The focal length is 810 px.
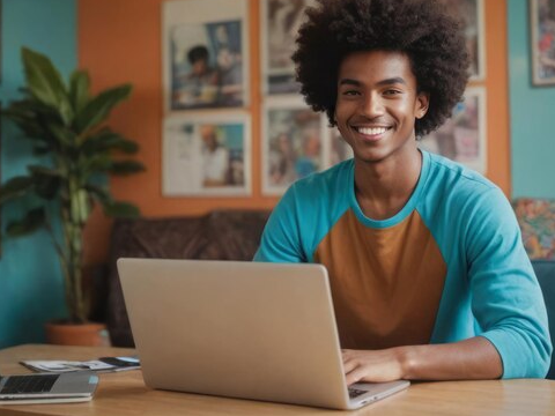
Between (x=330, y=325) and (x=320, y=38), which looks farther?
(x=320, y=38)

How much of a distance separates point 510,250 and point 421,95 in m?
0.52

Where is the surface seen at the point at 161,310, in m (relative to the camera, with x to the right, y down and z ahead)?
(-0.20, 0.17, 1.38)

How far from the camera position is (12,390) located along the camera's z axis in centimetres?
144

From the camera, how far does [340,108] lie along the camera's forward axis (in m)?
1.86

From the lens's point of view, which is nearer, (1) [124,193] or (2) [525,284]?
(2) [525,284]

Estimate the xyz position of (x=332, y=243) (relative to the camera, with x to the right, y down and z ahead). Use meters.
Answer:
(0.13, 0.08, 1.86)

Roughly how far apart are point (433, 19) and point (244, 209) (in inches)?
96.3

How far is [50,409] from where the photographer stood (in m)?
1.33

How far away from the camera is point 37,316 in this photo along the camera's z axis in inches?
176

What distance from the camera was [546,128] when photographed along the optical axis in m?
3.67

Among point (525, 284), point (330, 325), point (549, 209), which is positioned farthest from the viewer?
point (549, 209)

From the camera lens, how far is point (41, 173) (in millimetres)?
4073

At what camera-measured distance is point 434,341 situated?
1778 millimetres

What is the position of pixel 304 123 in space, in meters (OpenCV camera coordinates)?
(0.14, -0.44, 4.19)

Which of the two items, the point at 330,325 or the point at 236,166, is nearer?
the point at 330,325

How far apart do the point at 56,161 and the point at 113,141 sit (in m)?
0.31

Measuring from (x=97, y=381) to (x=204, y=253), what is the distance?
8.60ft

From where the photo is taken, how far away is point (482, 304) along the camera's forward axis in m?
1.60

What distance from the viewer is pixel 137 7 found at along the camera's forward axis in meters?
4.63

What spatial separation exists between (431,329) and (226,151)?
2736 millimetres

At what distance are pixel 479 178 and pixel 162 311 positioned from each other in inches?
32.0

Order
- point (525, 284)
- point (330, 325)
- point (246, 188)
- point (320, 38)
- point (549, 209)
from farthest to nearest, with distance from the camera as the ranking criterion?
point (246, 188) → point (549, 209) → point (320, 38) → point (525, 284) → point (330, 325)
